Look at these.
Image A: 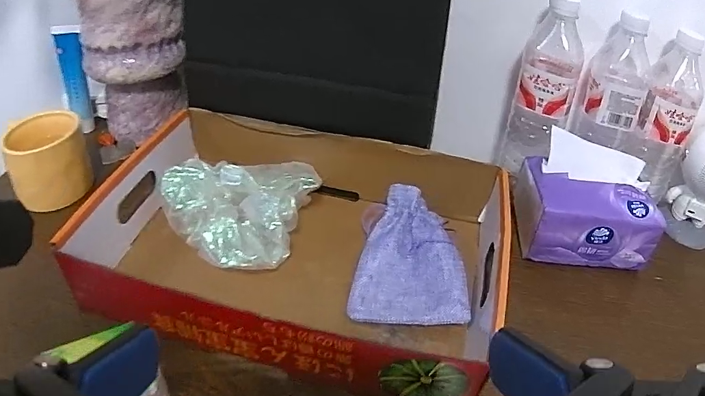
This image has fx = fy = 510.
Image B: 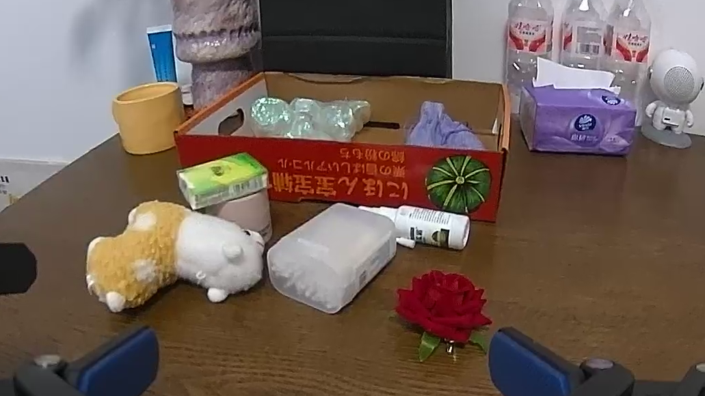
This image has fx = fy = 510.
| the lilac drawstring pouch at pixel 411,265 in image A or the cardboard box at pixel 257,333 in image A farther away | lilac drawstring pouch |
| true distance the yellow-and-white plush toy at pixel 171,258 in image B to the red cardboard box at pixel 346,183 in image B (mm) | 182 |
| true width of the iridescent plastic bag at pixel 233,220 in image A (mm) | 121 |
